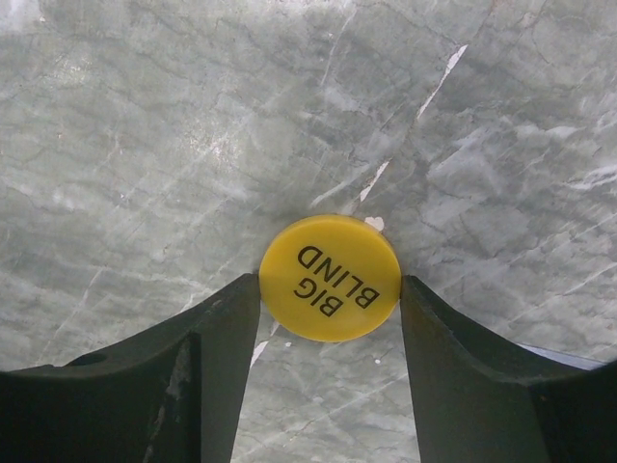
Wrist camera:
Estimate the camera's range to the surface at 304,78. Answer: approximately 12.4 centimetres
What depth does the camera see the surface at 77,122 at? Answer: approximately 13.6 centimetres
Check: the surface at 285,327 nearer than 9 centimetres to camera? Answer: no
